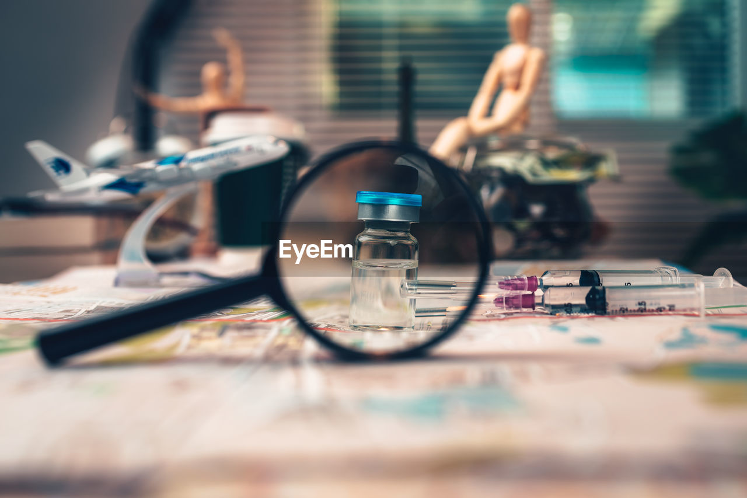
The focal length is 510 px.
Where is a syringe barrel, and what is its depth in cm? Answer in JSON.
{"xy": [626, 300], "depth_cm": 20.0}
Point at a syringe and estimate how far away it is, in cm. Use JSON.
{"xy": [563, 282], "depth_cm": 20.2}
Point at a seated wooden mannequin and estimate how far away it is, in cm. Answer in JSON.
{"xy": [512, 95], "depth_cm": 43.4}
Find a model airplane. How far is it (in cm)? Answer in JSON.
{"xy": [149, 171], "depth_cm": 23.8}
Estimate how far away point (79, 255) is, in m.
0.348
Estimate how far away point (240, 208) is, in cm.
38.2
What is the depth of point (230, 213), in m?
0.385
